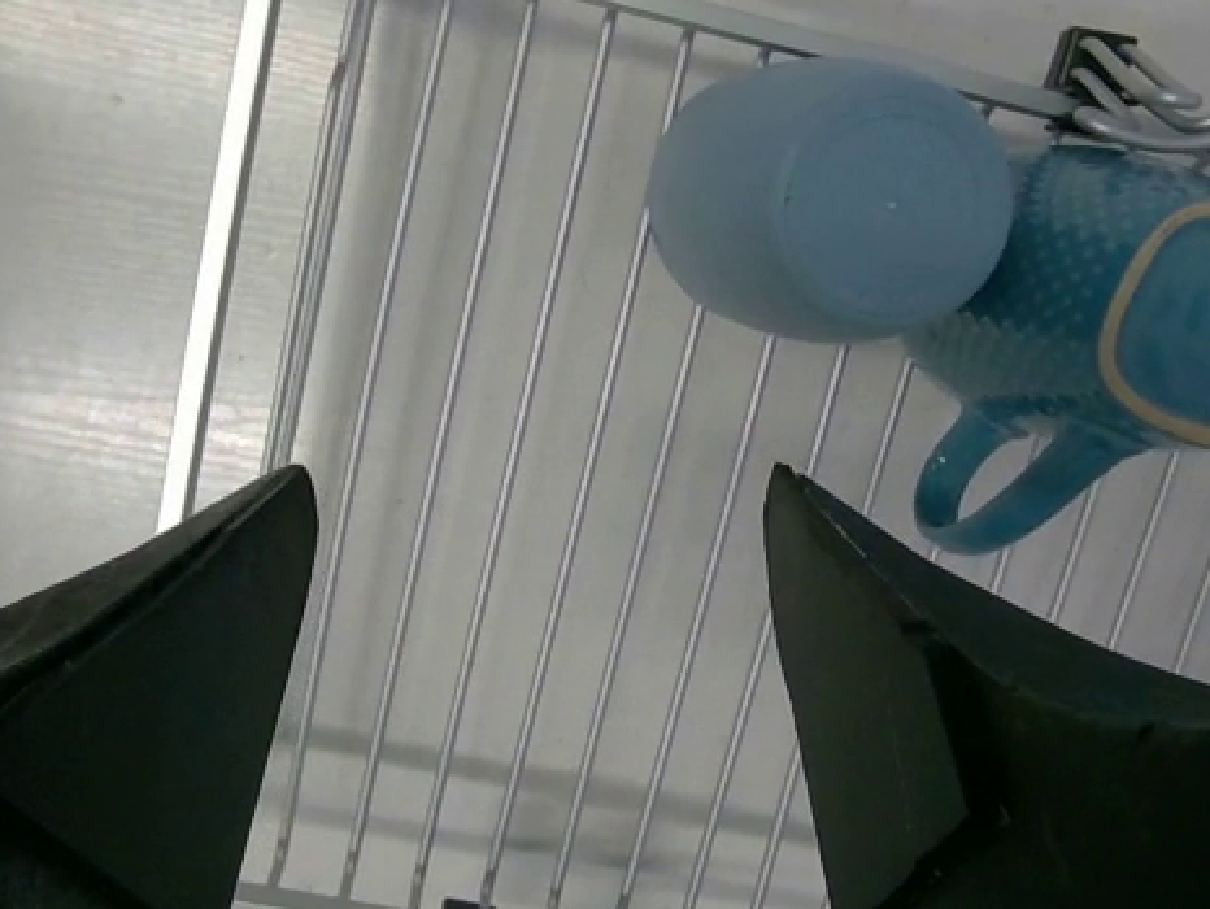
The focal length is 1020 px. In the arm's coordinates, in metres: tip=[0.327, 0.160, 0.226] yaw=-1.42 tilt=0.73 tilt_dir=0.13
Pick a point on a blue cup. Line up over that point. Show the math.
Blue cup: at (829, 193)
Going straight down, the gripper lands at: (550, 329)
Error right in the picture ≈ 0.058 m
Error up in the picture ≈ 0.045 m
Picture right, in the arm's axes = (cos(yaw), sin(yaw)) = (cos(-1.42), sin(-1.42)) = (0.150, -0.989)
Picture up, in the arm's axes = (-sin(yaw), cos(yaw)) = (0.989, 0.150)
Move = error right · picture right + error up · picture up = 0.058 · (0.150, -0.989) + 0.045 · (0.989, 0.150) = (0.053, -0.051) m
Goal = tip + move = (0.327, 0.160) + (0.053, -0.051) = (0.380, 0.109) m
Distance to move = √(0.053² + (-0.051)²) = 0.074 m
Lined up to begin with (within 0.02 m)? 0.074 ≥ 0.02, so no
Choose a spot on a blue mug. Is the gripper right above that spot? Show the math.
Blue mug: at (1154, 310)
Going straight down, the gripper lands at: (550, 329)
Error right in the picture ≈ 0.130 m
Error up in the picture ≈ 0.021 m
Picture right, in the arm's axes = (cos(yaw), sin(yaw)) = (cos(-1.42), sin(-1.42)) = (0.150, -0.989)
Picture up, in the arm's axes = (-sin(yaw), cos(yaw)) = (0.989, 0.150)
Move = error right · picture right + error up · picture up = 0.130 · (0.150, -0.989) + 0.021 · (0.989, 0.150) = (0.040, -0.125) m
Goal = tip + move = (0.327, 0.160) + (0.040, -0.125) = (0.367, 0.035) m
Distance to move = √(0.040² + (-0.125)²) = 0.131 m
Lined up (within 0.02 m)? 0.131 ≥ 0.02, so no
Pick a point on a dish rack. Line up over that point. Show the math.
Dish rack: at (536, 725)
Going straight down, the gripper lands at: (550, 329)
Error right in the picture ≈ -0.006 m
Error up in the picture ≈ -0.153 m
Picture right, in the arm's axes = (cos(yaw), sin(yaw)) = (cos(-1.42), sin(-1.42)) = (0.150, -0.989)
Picture up, in the arm's axes = (-sin(yaw), cos(yaw)) = (0.989, 0.150)
Move = error right · picture right + error up · picture up = -0.006 · (0.150, -0.989) + (-0.153) · (0.989, 0.150) = (-0.152, -0.017) m
Goal = tip + move = (0.327, 0.160) + (-0.152, -0.017) = (0.175, 0.143) m
Distance to move = √((-0.152)² + (-0.017)²) = 0.153 m
Lined up to begin with (within 0.02 m)? 0.153 ≥ 0.02, so no
